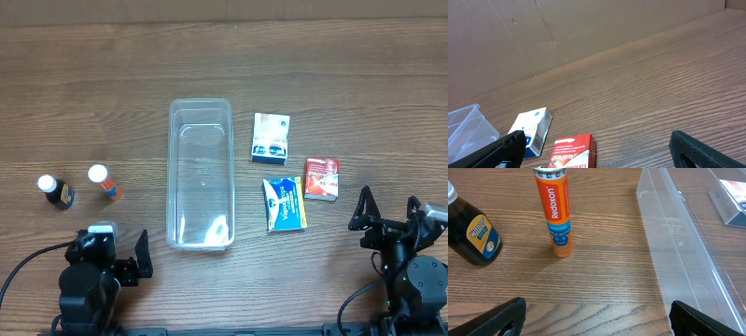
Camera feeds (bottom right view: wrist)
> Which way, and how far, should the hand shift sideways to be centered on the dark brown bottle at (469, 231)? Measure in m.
It comes to 0.14m to the left.
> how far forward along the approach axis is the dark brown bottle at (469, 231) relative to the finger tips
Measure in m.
Roughly 0.08m.
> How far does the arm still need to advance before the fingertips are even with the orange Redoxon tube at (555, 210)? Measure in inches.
Close to 3in.
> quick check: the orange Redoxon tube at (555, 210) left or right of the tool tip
The answer is left.
